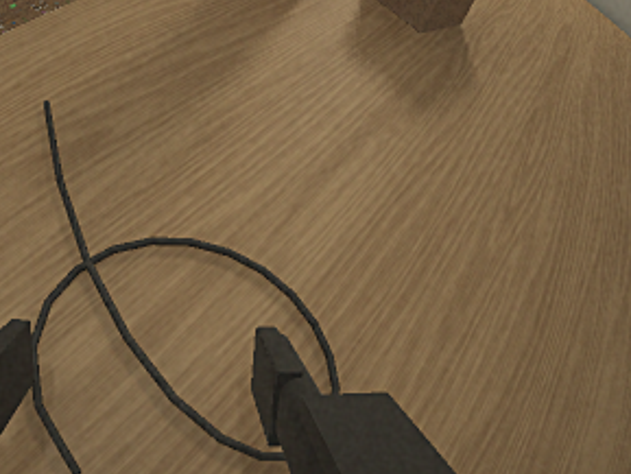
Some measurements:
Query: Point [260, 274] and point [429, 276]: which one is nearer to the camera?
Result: Point [260, 274].
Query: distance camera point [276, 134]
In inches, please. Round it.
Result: 11 inches.
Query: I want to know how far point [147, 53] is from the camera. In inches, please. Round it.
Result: 11 inches.
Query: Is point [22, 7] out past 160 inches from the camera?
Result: No.
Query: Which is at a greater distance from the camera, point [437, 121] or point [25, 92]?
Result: Point [437, 121].
